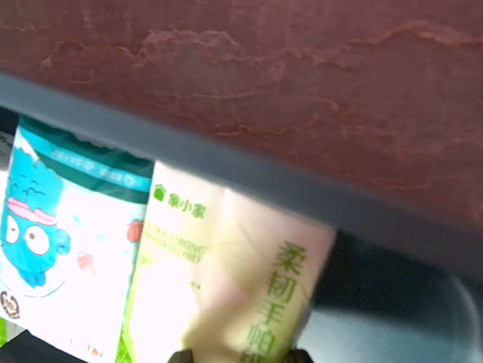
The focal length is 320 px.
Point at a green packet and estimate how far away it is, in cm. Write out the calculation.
Pixel: (232, 257)
Endpoints: (132, 280), (293, 341)
Size in pixels = √((293 − 132)² + (341 − 280)²) = 172 px
Actual size ≈ 4.9 cm
Depth = focal length × actual size / size in pixels = 320 × 4.9 / 172 = 9.1 cm
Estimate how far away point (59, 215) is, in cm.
10.1
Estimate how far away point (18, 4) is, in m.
0.136
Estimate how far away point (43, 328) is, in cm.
11.2
